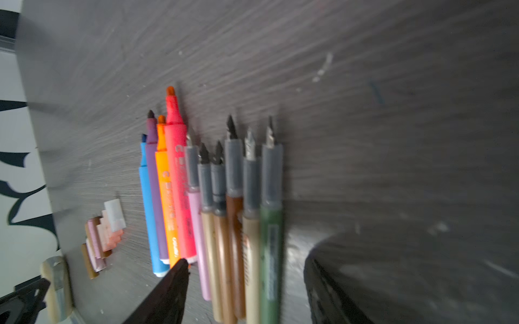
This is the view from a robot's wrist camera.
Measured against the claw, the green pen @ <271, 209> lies right.
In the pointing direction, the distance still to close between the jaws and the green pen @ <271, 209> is 12 mm.
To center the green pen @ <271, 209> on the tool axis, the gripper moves 13 mm to the right and 25 mm up.
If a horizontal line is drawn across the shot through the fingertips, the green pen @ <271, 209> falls above it.
